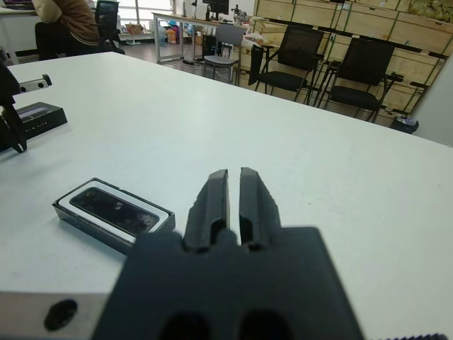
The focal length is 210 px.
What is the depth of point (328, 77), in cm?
233.7
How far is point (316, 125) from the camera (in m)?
0.499
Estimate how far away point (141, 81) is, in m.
0.602
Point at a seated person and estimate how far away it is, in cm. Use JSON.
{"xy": [67, 21], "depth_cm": 178.6}
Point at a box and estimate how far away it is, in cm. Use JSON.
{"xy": [71, 213], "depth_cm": 19.2}
